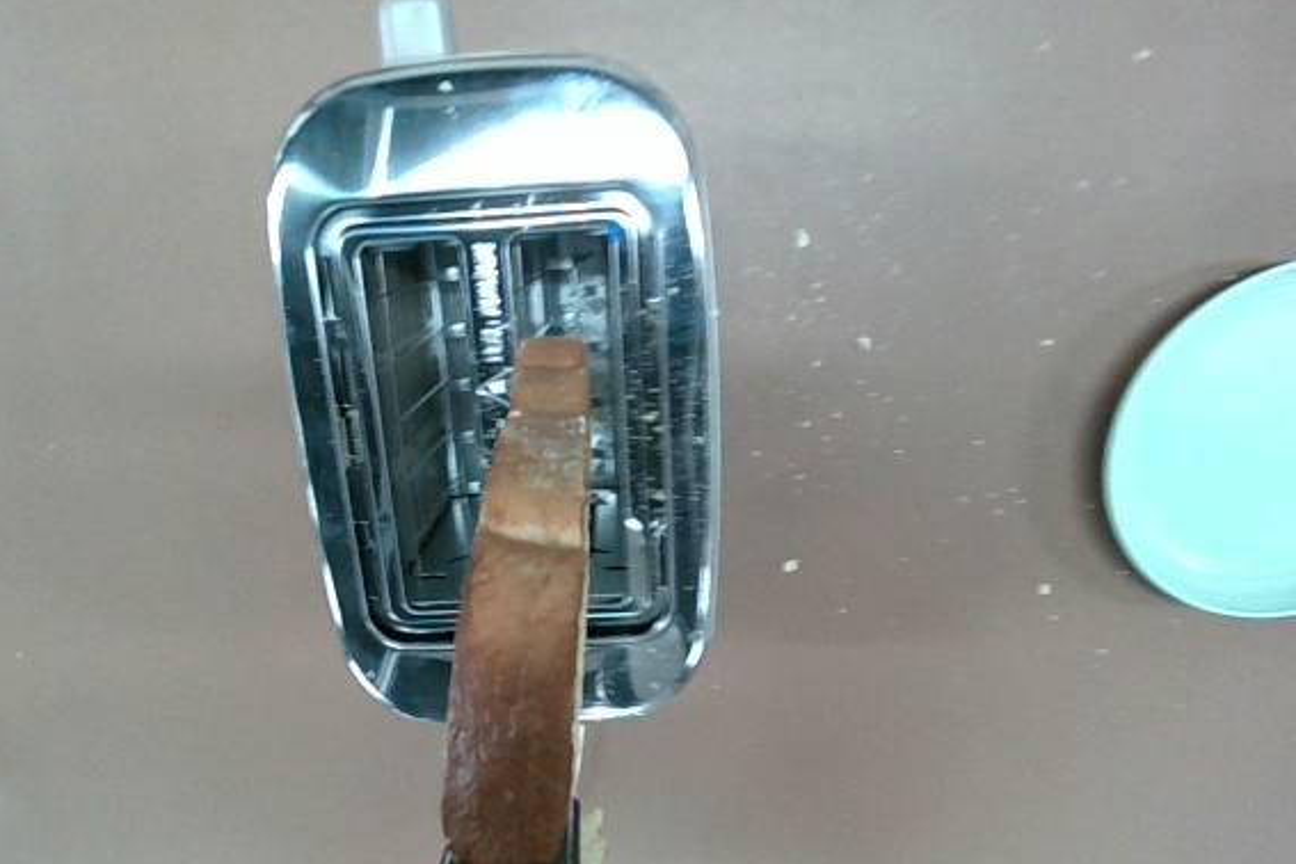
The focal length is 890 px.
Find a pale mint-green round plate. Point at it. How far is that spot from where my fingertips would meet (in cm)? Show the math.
Where the fingertips would meet: pixel (516, 847), depth ≈ 16.4 cm
Pale mint-green round plate: pixel (1201, 440), depth ≈ 48.4 cm
Ahead = object depth - fingertip depth = 48.4 - 16.4 = 32.0 cm
Right of the fingertips ≈ 35.7 cm
Down from the fingertips ≈ -10.2 cm
Straight-line distance = √(ahead² + right² + down²) = √(32.0² + 35.7² + (-10.2)²) = 49.0 cm
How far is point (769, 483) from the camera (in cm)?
50.9
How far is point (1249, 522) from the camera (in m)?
0.498
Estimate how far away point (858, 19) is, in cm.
43.1
